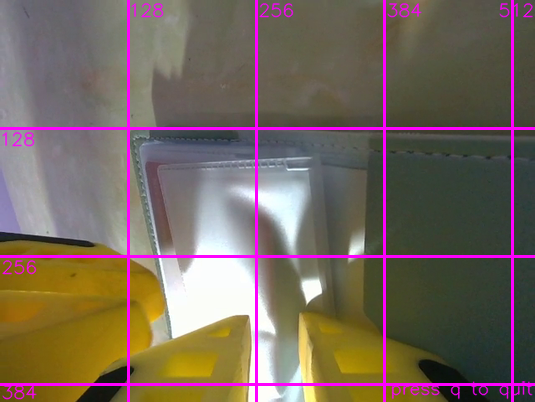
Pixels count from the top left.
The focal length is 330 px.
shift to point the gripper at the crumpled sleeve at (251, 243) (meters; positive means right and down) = (-0.007, -0.021)
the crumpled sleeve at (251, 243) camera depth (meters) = 0.095
